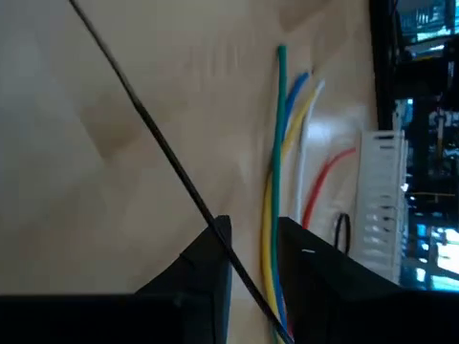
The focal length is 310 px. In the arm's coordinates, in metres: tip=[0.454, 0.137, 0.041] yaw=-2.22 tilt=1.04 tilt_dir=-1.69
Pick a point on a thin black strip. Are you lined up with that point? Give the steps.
Thin black strip: pixel (151, 124)
Spot straight below the gripper: (171, 221)
Gap right in the image ≈ -0.015 m
Gap up in the image ≈ 0.038 m
Image right, in the arm's axes = (cos(yaw), sin(yaw)) = (cos(-2.22), sin(-2.22)) = (-0.605, -0.797)
Image up, in the arm's axes = (-sin(yaw), cos(yaw)) = (0.797, -0.605)
Move = gap right × image right + gap up × image up = -0.015 × (-0.605, -0.797) + 0.038 × (0.797, -0.605) = (0.039, -0.011) m
Target = tip + move = (0.454, 0.137) + (0.039, -0.011) = (0.493, 0.126) m
Distance to move = √(0.039² + (-0.011)²) = 0.041 m
Lined up (within 0.02 m)? 0.041 ≥ 0.02, so no
